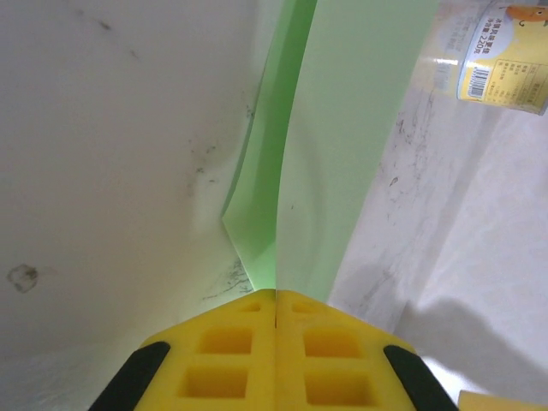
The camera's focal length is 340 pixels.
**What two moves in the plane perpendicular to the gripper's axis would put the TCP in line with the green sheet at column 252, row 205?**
The gripper should go 7 mm to the left and 25 mm up.

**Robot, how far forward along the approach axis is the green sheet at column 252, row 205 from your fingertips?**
About 15 mm, forward only.

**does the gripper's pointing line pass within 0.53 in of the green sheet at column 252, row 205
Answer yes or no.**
no

